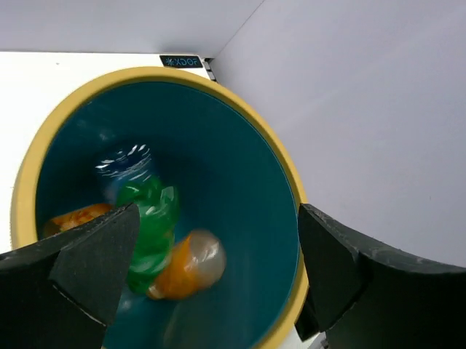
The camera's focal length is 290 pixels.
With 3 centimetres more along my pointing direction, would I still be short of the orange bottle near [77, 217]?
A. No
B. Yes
B. Yes
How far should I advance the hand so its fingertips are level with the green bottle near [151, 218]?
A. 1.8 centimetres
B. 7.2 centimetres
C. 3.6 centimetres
B. 7.2 centimetres
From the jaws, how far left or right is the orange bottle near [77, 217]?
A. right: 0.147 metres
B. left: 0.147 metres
B. left: 0.147 metres
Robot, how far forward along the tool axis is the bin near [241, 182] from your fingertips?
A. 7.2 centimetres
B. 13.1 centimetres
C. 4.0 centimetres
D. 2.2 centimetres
B. 13.1 centimetres
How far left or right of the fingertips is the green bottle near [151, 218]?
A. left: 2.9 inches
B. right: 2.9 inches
A. left: 2.9 inches
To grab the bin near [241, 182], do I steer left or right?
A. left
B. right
B. right
